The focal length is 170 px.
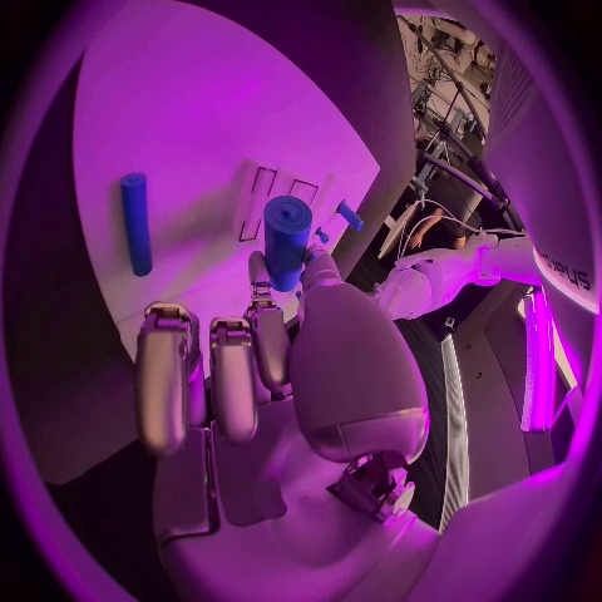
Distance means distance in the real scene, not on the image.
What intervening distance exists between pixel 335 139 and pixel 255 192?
10.5cm

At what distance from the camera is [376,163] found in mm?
248

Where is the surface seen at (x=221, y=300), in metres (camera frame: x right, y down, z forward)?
(-0.089, 0.000, 0.188)

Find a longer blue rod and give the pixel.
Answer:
[134, 225]

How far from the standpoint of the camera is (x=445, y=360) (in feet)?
7.470

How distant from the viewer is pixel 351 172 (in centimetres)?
20.9

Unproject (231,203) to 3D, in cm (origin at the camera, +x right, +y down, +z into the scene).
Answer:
(-5.1, -6.1, 12.0)

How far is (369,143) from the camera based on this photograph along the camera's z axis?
193 mm

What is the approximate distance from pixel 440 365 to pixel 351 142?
317.8 centimetres

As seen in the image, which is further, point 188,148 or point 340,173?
point 340,173

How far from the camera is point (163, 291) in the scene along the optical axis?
4.63 inches

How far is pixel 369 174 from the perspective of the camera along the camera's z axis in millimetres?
255

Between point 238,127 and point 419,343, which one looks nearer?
point 238,127

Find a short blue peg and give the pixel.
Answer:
(285, 242)

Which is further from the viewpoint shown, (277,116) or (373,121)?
(373,121)

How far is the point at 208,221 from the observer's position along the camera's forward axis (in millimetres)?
114

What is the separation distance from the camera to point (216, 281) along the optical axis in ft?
0.536

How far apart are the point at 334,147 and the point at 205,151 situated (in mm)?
137

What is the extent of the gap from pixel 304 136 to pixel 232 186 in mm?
72
